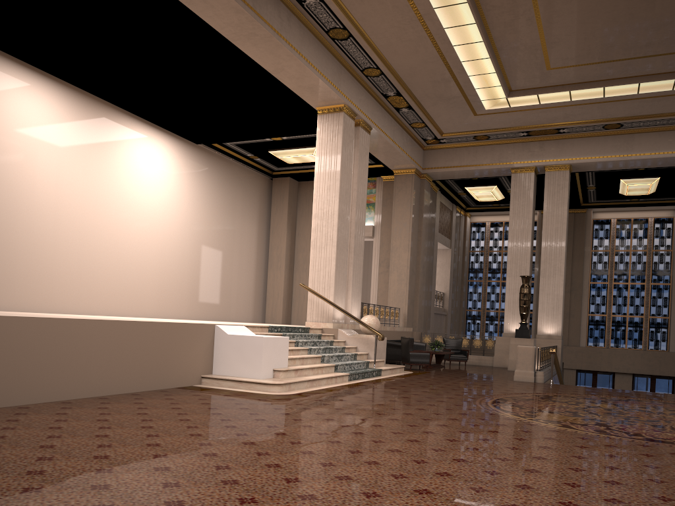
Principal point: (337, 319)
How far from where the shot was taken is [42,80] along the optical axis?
508 inches

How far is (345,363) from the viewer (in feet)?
38.0

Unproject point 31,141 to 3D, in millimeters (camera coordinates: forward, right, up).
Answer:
(12724, -6709, 3909)

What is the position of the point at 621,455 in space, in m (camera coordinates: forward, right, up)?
(5.32, 2.61, -1.25)

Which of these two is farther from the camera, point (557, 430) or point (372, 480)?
point (557, 430)

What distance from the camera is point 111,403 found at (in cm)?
679

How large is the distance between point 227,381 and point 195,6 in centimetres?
641

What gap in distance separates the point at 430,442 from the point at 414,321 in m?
14.4

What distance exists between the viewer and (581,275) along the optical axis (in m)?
23.9

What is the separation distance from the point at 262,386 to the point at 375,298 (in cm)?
1211

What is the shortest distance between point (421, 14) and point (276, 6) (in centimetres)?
290

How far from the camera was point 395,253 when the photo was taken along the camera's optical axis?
763 inches

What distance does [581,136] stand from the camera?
17.6m

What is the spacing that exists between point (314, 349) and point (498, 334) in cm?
1603

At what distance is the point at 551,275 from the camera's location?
17974 millimetres

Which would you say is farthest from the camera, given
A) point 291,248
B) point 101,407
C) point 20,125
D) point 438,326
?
point 438,326

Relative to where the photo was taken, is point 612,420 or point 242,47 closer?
point 612,420

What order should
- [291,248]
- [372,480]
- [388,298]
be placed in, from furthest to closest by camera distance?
[291,248], [388,298], [372,480]

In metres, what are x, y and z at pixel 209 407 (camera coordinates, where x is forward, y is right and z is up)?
(6.88, -1.52, -1.04)

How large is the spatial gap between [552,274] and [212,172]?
36.5ft

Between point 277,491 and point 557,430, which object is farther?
point 557,430

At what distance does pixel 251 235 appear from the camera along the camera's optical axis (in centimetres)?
2072

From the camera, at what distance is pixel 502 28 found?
479 inches
